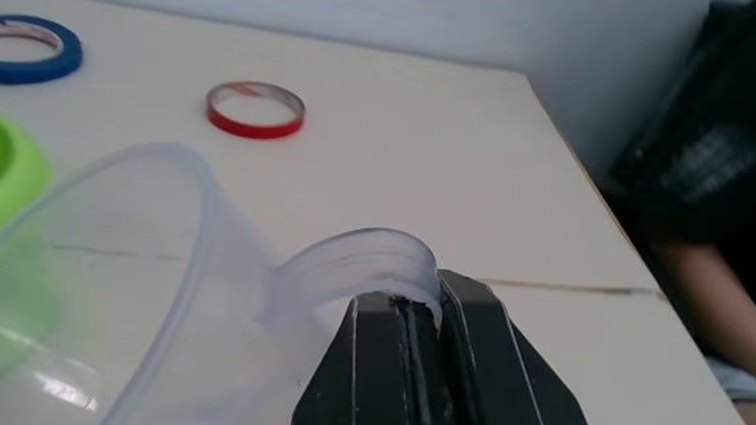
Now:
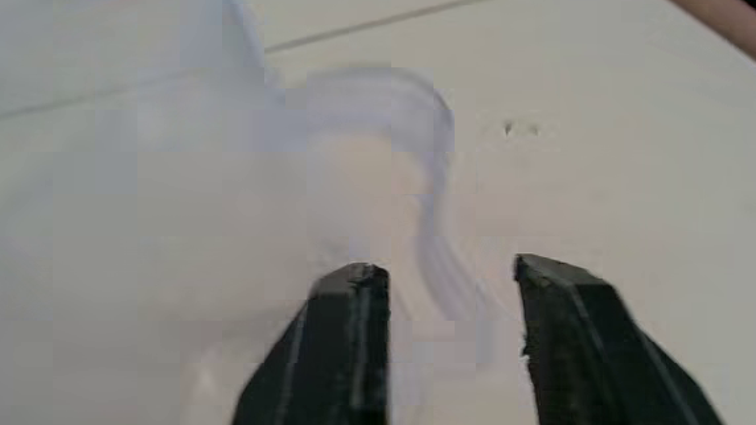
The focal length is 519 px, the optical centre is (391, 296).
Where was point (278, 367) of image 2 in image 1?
on the gripper
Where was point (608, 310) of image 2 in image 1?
on the gripper
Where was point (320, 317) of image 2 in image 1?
on the gripper
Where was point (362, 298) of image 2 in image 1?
on the gripper
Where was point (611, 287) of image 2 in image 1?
on the gripper
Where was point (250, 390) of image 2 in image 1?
on the gripper
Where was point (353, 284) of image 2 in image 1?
on the gripper
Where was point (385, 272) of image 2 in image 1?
on the gripper
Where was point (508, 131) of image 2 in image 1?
hidden
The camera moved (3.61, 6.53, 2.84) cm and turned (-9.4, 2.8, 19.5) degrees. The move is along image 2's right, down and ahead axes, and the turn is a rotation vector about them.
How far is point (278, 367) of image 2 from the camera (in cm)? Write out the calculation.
In image 1: it moves with the camera, so can't triangulate
Depth ≈ 6.6 cm
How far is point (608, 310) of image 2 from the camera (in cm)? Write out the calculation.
In image 1: it moves with the camera, so can't triangulate
Depth ≈ 6.9 cm
